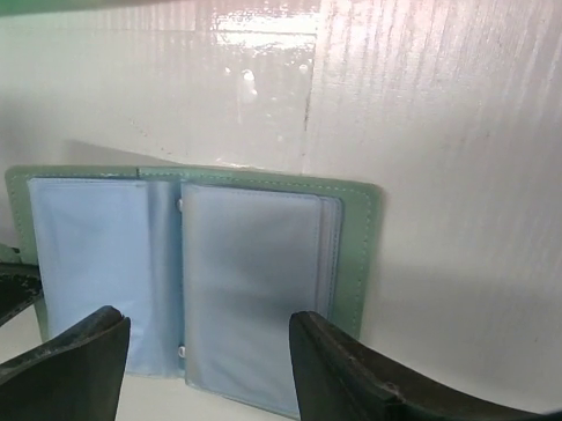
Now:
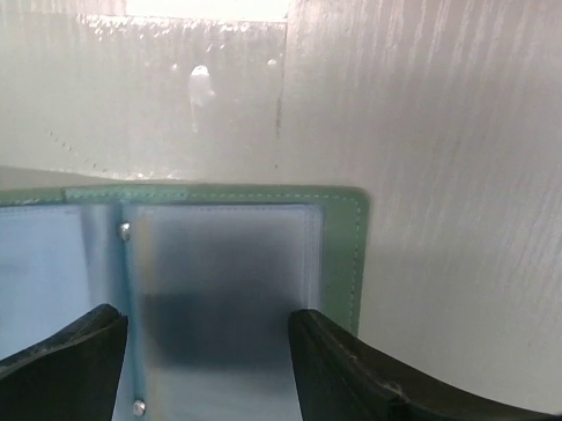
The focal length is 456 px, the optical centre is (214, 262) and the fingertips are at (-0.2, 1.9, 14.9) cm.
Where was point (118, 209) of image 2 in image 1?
[178, 186]
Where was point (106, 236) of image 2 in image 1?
[167, 207]
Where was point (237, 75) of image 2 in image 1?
[275, 78]
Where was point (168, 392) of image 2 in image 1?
[201, 342]
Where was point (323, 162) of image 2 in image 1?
[342, 157]
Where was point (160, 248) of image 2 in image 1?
[205, 221]
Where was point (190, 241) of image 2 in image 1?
[230, 217]
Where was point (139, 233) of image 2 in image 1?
[189, 207]
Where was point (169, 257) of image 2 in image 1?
[212, 229]
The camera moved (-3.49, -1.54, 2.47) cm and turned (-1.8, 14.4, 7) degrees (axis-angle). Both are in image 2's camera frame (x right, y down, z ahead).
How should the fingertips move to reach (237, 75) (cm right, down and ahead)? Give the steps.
Same point in image 1: (275, 78)
Lens distortion: small
Without the rotation = (275, 78) rotated by (1.8, -14.4, -7) degrees = (136, 61)
Shift in x = 136 - 237 = -101 px
Pixels from centre = 136 - 214 = -78 px
Depth = (focal length * move right - pixels from centre * move ahead) / shift = (456 * (-3.49) - (-78) * 2.47) / (-101) = (-1591.44 - (-192.66)) / (-101) = -1398.78 / (-101) = 13.8 cm
Right of the camera = (x - centre x) * depth / focal length = (237 - 214) * 13.8 / 456 = 0.7 cm
Down from the camera = (y - centre y) * depth / focal length = (75 - 262) * 13.8 / 456 = -5.7 cm
From the fingertips = (right, down, depth) - fingertips = (0.7, -5.7, 13.8) - (-0.2, 1.9, 14.9) = (0.9, -7.6, -1.1) cm
Between the fingers? no
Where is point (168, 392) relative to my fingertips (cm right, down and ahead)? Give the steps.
Same point in image 1: (201, 342)
Lens distortion: small
Without the rotation = (201, 342) rotated by (1.8, -14.4, -7) degrees = (93, 338)
Shift in x = 93 - 168 = -75 px
Pixels from centre = 93 - 214 = -121 px
Depth = (focal length * move right - pixels from centre * move ahead) / shift = (456 * (-3.49) - (-121) * 2.47) / (-75) = (-1591.44 - (-298.87)) / (-75) = -1292.57 / (-75) = 17.2 cm
Right of the camera = (x - centre x) * depth / focal length = (168 - 214) * 17.2 / 456 = -1.7 cm
Down from the camera = (y - centre y) * depth / focal length = (392 - 262) * 17.2 / 456 = 4.9 cm
From the fingertips = (right, down, depth) - fingertips = (-1.7, 4.9, 17.2) - (-0.2, 1.9, 14.9) = (-1.5, 3.0, 2.3) cm
Between the fingers? no
